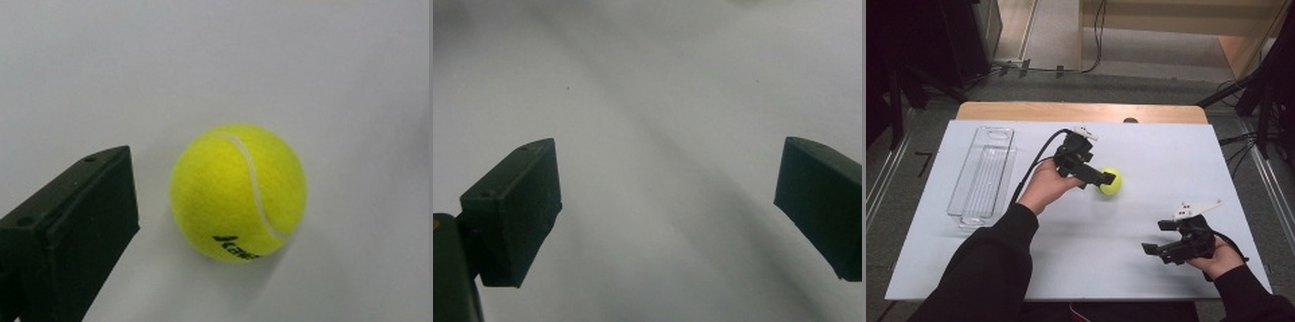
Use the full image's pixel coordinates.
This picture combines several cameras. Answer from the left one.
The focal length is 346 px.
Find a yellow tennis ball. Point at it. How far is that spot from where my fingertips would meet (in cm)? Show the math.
Where the fingertips would meet: at (289, 161), depth ≈ 11.2 cm
Yellow tennis ball: at (239, 194), depth ≈ 14.1 cm
Ahead = object depth - fingertip depth = 14.1 - 11.2 = 2.9 cm
Right of the fingertips ≈ -1.8 cm
Down from the fingertips ≈ 1.4 cm
Total distance = √(ahead² + right² + down²) = √(2.9² + (-1.8)² + 1.4²) = 3.7 cm
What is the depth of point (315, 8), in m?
0.300
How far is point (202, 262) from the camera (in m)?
0.185
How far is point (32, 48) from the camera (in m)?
0.216
